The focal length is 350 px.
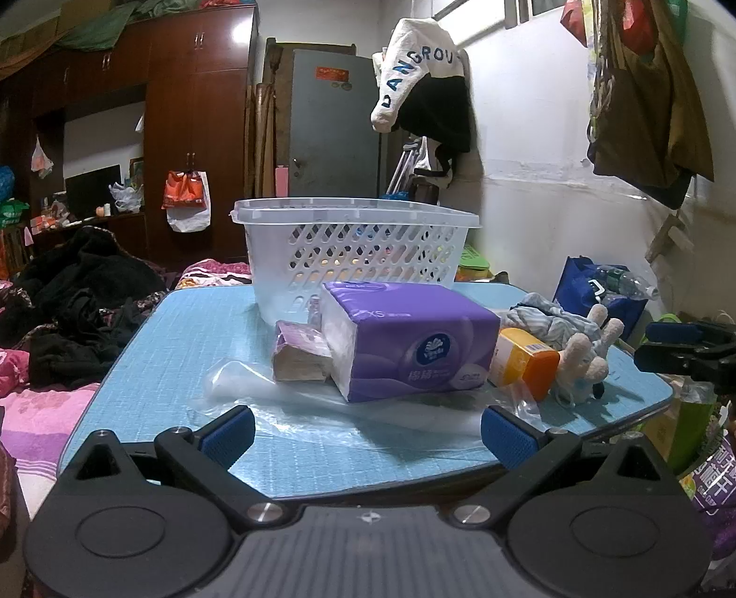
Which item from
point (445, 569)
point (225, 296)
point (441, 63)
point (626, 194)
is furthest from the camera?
point (441, 63)

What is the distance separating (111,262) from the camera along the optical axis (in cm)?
111.8

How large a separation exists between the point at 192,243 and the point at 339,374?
2.505m

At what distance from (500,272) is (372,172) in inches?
75.25

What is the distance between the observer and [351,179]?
282.3 cm

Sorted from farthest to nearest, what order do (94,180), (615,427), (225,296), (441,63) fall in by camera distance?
(94,180), (441,63), (225,296), (615,427)

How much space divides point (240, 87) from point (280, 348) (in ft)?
8.330

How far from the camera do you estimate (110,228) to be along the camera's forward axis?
2.129 meters

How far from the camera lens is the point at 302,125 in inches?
100.23

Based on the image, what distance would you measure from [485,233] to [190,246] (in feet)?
6.653

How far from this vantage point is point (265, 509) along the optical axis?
5.7cm

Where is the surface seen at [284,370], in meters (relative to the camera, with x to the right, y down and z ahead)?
(-0.061, 0.052, 0.247)

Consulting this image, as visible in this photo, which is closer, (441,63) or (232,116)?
(441,63)

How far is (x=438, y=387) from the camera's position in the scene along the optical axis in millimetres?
254

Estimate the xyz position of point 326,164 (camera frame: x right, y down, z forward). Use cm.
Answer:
(-33.9, -110.2, 271.9)

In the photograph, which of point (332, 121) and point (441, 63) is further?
point (332, 121)

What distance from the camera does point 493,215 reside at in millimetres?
1367

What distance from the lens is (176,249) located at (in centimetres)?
232.8

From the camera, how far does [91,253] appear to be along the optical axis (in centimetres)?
108.0

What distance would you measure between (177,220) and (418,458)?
2.541 m

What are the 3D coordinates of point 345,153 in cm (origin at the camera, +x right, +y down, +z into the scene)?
(-18.5, -121.1, 273.1)

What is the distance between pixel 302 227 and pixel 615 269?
79.2cm

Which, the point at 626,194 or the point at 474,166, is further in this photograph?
the point at 474,166
